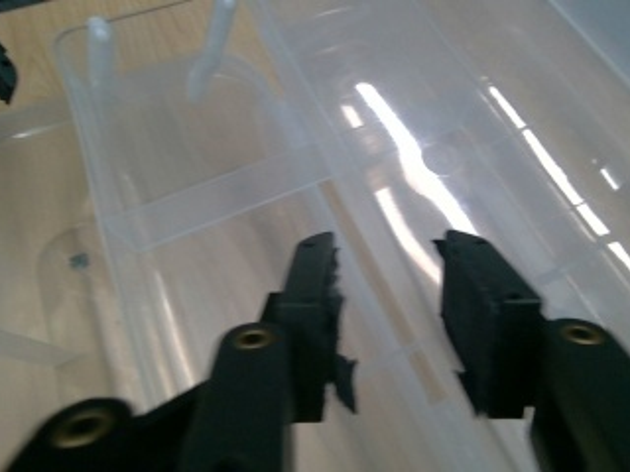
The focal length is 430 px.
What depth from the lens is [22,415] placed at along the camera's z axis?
0.27m

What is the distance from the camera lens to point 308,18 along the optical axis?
40.7cm

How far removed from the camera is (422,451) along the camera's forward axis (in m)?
0.25

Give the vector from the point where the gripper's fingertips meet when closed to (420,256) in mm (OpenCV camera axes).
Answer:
(56, 6, 187)

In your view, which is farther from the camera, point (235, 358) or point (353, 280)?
point (353, 280)

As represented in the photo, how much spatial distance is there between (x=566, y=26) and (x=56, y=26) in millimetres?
481

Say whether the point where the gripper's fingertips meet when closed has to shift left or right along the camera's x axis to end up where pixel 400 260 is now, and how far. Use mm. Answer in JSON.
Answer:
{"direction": "right", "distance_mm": 42}

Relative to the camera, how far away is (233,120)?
0.36 metres

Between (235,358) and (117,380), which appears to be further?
(117,380)

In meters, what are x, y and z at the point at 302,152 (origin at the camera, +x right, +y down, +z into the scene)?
(-0.009, -0.066, 0.339)

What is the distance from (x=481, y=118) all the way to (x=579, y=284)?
0.16m

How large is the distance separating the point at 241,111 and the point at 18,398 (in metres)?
0.25

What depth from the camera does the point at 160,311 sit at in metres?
0.29

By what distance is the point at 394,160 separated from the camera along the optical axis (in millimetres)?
333

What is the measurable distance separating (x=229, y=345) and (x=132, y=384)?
9.39 inches

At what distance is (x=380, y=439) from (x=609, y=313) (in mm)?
179

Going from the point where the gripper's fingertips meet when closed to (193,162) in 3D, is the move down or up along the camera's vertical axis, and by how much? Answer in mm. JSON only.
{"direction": "up", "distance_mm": 66}

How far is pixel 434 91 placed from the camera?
365 mm

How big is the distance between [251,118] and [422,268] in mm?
185

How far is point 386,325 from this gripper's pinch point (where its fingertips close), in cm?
17.9

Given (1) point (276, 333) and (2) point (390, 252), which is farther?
(2) point (390, 252)

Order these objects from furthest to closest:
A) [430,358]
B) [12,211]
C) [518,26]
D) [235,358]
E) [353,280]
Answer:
[518,26], [12,211], [353,280], [430,358], [235,358]

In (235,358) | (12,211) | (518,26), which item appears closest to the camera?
(235,358)

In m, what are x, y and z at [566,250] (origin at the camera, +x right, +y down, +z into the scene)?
(0.184, 0.011, 0.298)

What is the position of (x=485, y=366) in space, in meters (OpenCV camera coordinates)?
(0.030, 0.023, 0.072)

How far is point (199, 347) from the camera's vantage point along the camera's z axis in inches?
11.03

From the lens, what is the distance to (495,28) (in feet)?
1.30
